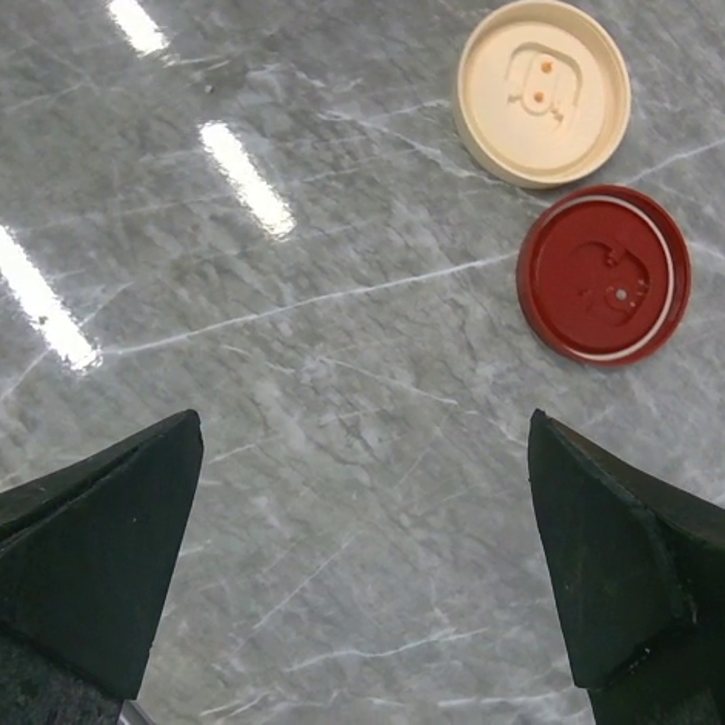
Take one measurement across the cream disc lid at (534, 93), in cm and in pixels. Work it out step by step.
Actual size: about 11.7 cm
Edges: (456, 93), (630, 93)
Apparent size = 630 - 456 = 174 px
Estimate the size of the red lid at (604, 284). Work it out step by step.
Actual size: about 11.7 cm
Edges: (604, 185), (604, 364)
Apparent size = 364 - 185 = 179 px
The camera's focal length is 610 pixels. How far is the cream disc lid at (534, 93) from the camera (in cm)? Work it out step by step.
Depth = focal length * actual size / apparent size = 610 * 11.7 / 174 = 41.0 cm
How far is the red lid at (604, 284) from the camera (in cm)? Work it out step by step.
Depth = focal length * actual size / apparent size = 610 * 11.7 / 179 = 39.9 cm
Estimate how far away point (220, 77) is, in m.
0.365
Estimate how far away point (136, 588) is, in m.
0.111
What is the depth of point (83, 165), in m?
0.352
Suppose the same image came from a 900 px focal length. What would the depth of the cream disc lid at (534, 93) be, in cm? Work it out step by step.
Depth = focal length * actual size / apparent size = 900 * 11.7 / 174 = 60.5 cm
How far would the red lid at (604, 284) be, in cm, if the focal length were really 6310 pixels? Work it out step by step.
Depth = focal length * actual size / apparent size = 6310 * 11.7 / 179 = 412.4 cm
